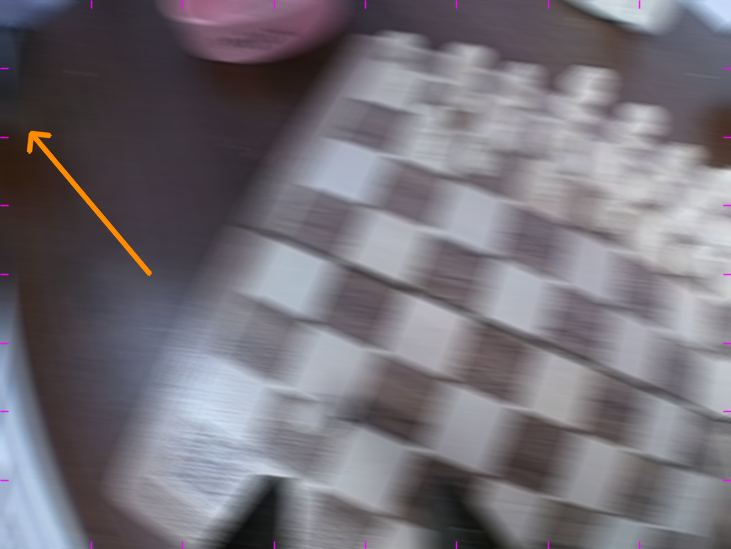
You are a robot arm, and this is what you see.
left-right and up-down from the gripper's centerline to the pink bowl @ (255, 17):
2in left, then 6in up.
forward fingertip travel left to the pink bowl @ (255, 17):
8in.
